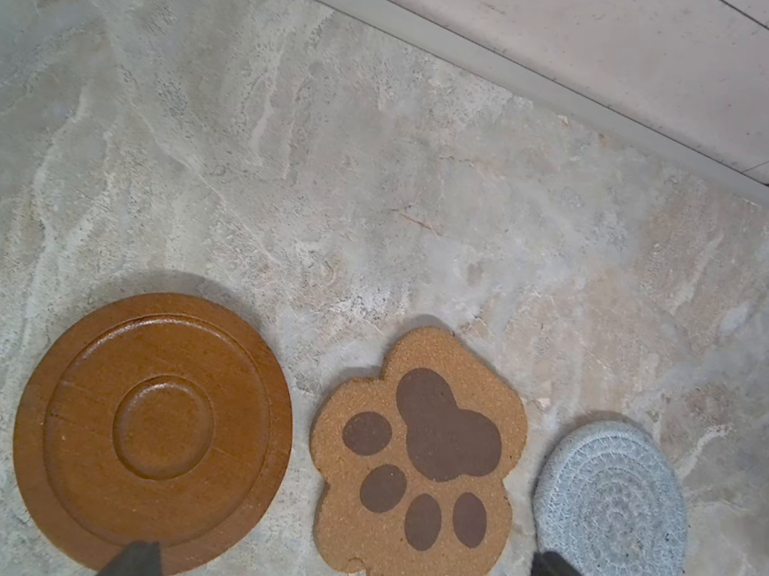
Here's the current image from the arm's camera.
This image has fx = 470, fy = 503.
Q1. Is the paw-print coaster at (418, 435) narrower than 3 inches or not? (yes/no)
A1. no

Q2. Which direction, right or left, gets the brown wooden coaster at (155, 418) over to the paw-print coaster at (418, 435)?
A2. right

Q3. Holding the camera still, in which sideways direction must the patterned round coaster at (610, 515) be moved to be centred in the image?
A3. left

Q4. To get to the brown wooden coaster at (155, 418), does the patterned round coaster at (610, 515) need to travel up or down in the frame?
A4. up

